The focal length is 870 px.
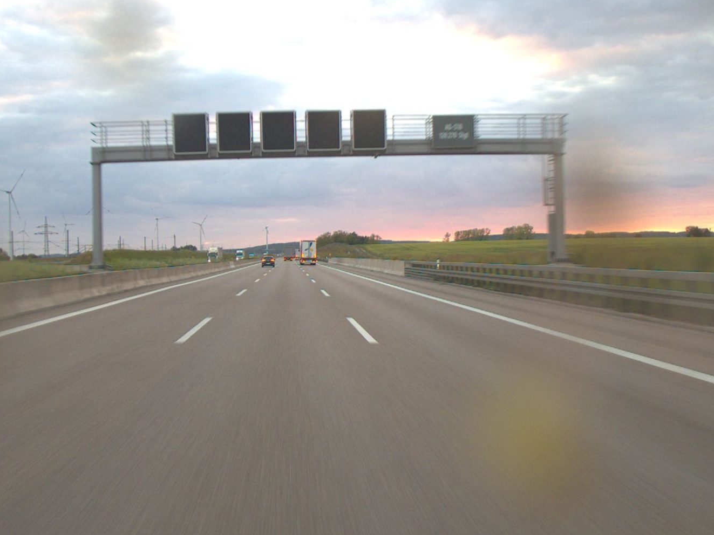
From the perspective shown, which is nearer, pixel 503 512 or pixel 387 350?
pixel 503 512

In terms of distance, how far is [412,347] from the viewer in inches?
644

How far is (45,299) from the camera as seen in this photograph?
79.2 ft

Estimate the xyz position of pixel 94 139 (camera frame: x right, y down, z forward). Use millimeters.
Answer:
(-10886, -5036, 35539)

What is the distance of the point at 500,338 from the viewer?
17.9m

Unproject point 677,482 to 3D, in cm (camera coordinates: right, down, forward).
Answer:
(232, 149, 649)

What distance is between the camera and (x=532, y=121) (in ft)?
122

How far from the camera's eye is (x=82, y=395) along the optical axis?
10.2 meters

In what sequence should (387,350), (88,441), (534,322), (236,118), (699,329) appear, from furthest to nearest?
(236,118) > (534,322) > (699,329) > (387,350) > (88,441)

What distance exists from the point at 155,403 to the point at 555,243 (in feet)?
99.2

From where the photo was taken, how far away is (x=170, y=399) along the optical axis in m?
9.92

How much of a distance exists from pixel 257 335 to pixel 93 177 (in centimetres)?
2005

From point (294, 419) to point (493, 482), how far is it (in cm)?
288

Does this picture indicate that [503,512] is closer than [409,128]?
Yes

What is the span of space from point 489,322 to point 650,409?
13.1 metres

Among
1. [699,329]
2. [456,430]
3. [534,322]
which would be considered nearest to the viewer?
[456,430]

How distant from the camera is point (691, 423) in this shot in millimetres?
8750

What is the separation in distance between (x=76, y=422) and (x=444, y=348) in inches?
345

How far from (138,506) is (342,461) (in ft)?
6.39

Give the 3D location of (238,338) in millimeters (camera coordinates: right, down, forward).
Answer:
(-2415, 1386, 17638)

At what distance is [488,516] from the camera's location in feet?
18.2

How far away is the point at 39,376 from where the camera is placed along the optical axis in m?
11.9

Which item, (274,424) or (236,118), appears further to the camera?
(236,118)
